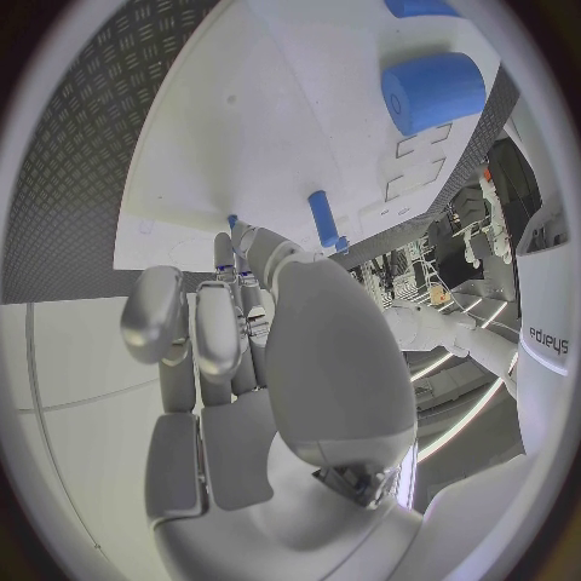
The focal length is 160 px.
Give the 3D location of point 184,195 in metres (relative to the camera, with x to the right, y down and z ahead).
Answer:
(-0.071, -0.054, 0.095)

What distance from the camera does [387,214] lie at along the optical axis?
0.223 m

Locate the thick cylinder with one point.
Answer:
(435,91)

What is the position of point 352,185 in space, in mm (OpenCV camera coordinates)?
(66, -82, 140)

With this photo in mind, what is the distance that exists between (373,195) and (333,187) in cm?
6.4

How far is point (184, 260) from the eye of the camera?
18.3 cm

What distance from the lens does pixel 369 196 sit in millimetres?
164

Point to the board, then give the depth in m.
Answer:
[279, 134], 0.079 m

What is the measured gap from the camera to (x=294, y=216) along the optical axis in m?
0.169

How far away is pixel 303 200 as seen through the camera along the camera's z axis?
0.146 metres

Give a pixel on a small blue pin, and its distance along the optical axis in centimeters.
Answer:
(323, 217), 12.7 centimeters

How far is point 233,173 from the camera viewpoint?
0.313ft

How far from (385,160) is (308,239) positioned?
5.71 inches

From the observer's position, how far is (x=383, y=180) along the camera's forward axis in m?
0.137

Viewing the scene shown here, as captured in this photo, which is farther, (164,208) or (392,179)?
(392,179)

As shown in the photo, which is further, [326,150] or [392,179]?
[392,179]

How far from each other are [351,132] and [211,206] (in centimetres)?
11.1

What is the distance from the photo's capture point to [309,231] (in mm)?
218

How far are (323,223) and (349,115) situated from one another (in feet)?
0.224
